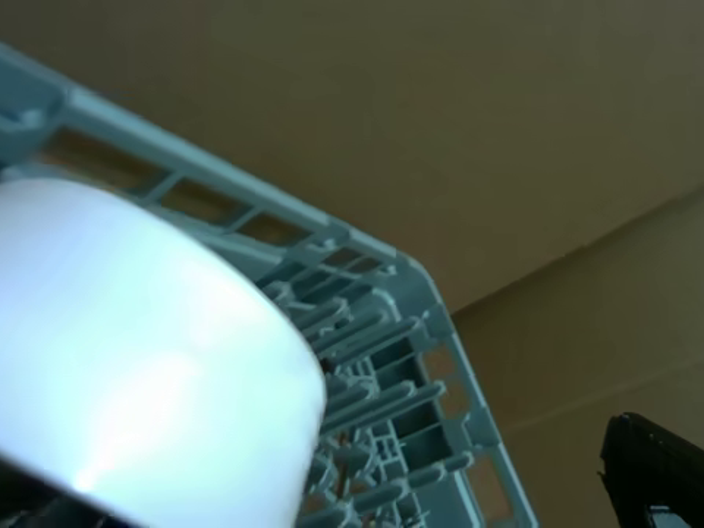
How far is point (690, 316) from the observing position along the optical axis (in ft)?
1.770

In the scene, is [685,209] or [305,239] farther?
[685,209]

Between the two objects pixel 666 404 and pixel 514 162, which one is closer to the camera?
pixel 514 162

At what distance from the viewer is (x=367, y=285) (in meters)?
0.393

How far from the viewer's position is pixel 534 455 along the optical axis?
58.2 cm

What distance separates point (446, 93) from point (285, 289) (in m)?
0.173

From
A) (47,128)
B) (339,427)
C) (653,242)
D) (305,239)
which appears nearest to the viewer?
(47,128)

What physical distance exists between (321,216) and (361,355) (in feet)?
0.512

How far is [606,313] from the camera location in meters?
0.591

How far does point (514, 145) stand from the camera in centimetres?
38.2

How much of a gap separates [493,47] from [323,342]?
236mm

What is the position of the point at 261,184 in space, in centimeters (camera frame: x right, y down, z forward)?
(-4.6, -4.1, 24.8)

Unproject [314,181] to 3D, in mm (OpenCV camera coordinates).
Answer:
(-27, -62, 358)

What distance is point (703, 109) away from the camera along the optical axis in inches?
15.96

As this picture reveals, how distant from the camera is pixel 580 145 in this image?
0.405 meters

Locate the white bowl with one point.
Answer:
[104, 352]

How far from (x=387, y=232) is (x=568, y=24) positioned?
0.721ft

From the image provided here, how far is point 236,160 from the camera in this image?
32.2 cm
